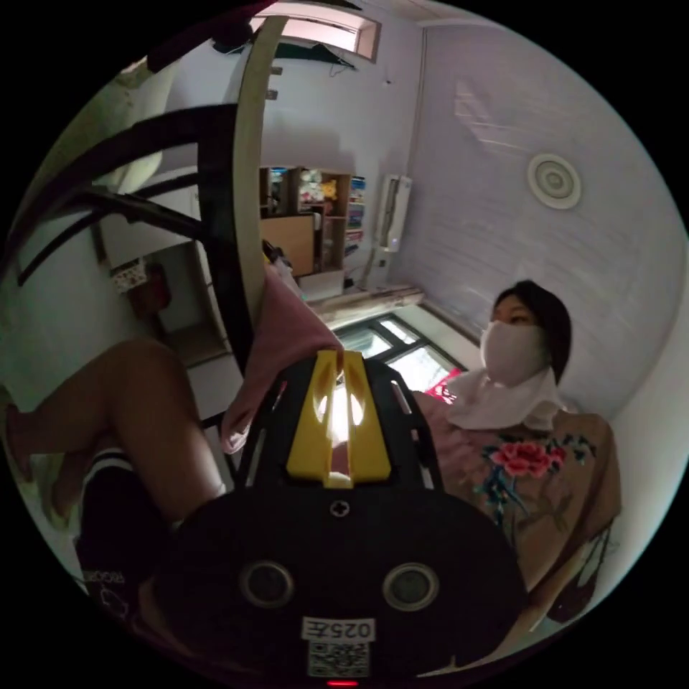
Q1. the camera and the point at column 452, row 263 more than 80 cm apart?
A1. yes

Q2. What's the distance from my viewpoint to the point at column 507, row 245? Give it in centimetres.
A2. approx. 127.4 cm

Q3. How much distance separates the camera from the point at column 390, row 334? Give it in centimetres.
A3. approx. 220.9 cm

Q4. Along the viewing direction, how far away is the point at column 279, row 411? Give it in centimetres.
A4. approx. 8.0 cm

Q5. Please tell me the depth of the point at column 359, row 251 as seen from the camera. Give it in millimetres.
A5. approx. 1931 mm

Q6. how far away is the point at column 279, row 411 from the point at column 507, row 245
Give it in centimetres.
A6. approx. 208.6 cm

